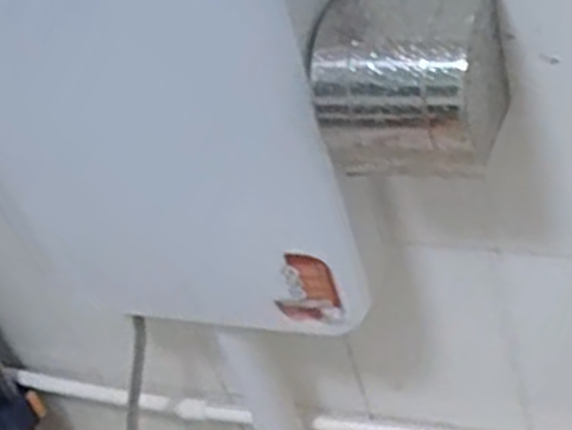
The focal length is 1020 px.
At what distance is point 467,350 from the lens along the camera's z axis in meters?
1.160

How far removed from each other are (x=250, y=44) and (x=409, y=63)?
2.892ft

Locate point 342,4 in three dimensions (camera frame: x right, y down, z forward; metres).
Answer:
(0.045, -0.171, 0.823)

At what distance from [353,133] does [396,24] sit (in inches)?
3.64

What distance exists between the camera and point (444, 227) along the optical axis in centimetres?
102.3

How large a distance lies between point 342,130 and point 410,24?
0.101 m

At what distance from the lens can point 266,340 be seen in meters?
1.170

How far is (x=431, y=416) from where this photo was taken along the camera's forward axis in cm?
125.1

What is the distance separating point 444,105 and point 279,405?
633mm

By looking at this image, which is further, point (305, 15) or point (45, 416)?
point (45, 416)

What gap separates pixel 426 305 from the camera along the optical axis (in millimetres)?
1114

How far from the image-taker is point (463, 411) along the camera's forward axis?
4.041ft

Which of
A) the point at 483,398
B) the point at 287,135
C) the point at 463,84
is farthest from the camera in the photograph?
the point at 287,135

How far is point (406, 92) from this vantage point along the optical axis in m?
0.751

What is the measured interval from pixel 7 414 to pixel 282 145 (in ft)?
2.016

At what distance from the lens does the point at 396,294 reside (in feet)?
3.645

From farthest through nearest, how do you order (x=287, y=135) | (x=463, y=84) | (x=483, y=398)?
(x=287, y=135), (x=483, y=398), (x=463, y=84)

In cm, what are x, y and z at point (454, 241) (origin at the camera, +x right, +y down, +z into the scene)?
(17.2, 2.7, 103.7)

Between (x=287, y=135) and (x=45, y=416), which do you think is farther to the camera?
(x=287, y=135)

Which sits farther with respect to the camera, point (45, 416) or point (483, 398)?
point (45, 416)

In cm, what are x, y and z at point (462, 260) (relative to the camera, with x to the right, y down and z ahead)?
(18.5, 4.8, 106.4)

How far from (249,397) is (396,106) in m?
0.628

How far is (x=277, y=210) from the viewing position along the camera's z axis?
1844 mm
